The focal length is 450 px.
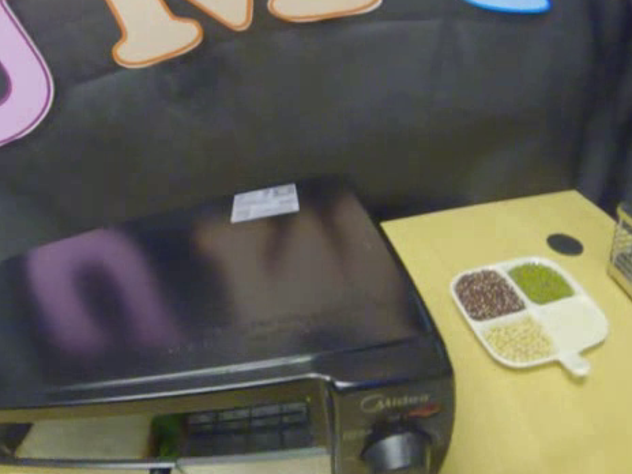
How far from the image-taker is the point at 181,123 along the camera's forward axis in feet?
1.951

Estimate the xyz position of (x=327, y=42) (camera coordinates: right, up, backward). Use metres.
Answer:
(0.040, 0.298, -0.553)

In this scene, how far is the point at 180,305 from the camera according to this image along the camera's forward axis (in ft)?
0.753

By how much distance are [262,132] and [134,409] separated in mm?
514

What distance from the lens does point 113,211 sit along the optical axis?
649mm

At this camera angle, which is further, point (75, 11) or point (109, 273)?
point (75, 11)

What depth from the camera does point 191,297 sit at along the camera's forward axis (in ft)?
0.773

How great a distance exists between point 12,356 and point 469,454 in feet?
1.131

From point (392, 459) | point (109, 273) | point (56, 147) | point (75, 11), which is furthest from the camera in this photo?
point (56, 147)

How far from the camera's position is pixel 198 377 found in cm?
17.5

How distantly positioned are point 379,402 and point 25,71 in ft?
2.128

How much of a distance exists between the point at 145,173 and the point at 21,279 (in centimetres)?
36.3

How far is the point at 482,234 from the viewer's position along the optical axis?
612 millimetres

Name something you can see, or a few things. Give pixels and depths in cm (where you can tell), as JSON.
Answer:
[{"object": "white divided dish", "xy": [530, 316], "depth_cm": 43.2}, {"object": "small black disc", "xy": [563, 244]}]

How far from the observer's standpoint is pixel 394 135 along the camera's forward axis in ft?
2.080

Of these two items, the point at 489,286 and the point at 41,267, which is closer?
the point at 41,267

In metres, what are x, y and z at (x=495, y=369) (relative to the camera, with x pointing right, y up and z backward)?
(0.180, -0.127, -0.389)

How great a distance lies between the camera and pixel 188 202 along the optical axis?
65.8 centimetres
